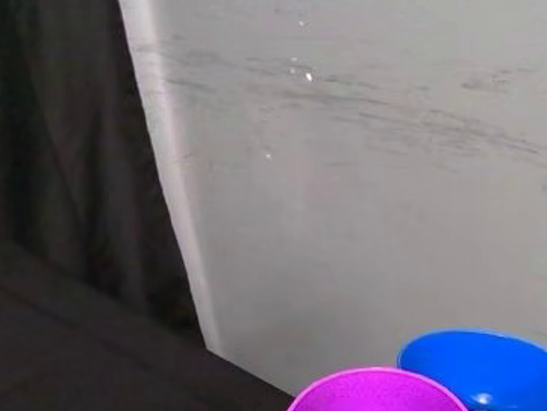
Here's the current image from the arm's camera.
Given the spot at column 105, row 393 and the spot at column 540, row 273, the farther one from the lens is the spot at column 540, row 273.
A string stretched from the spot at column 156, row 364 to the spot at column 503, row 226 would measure thirty-six centimetres.
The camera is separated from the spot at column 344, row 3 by sixty-five centimetres.
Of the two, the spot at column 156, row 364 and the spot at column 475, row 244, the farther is the spot at column 475, row 244.
